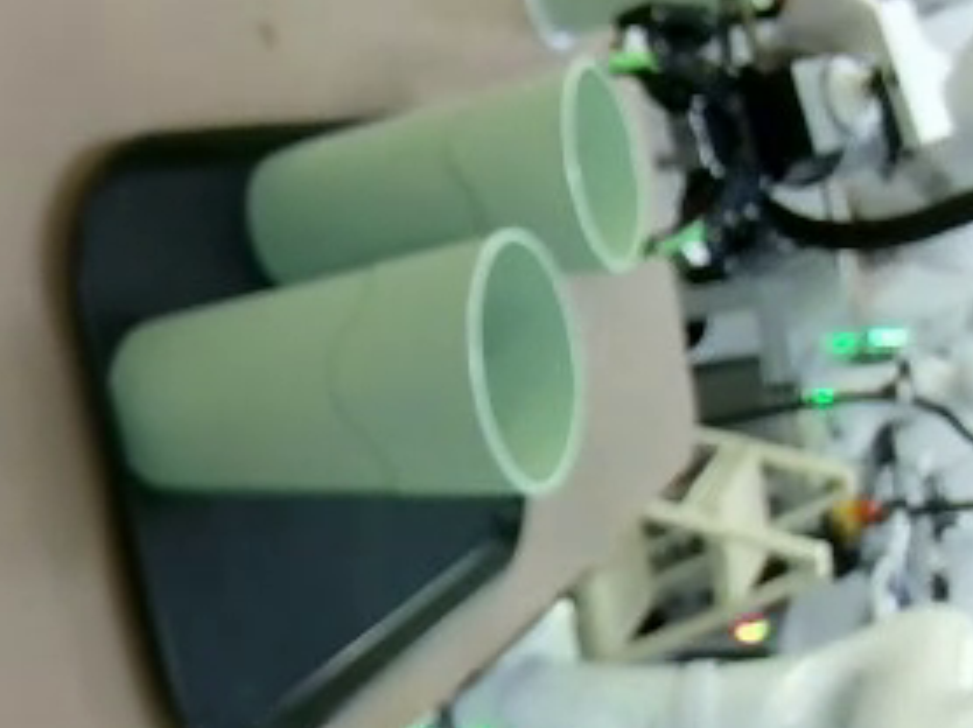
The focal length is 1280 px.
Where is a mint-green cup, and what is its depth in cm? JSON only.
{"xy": [411, 376], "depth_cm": 39.3}
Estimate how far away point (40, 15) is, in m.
0.466
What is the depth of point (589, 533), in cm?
86.7
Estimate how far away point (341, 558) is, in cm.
60.0
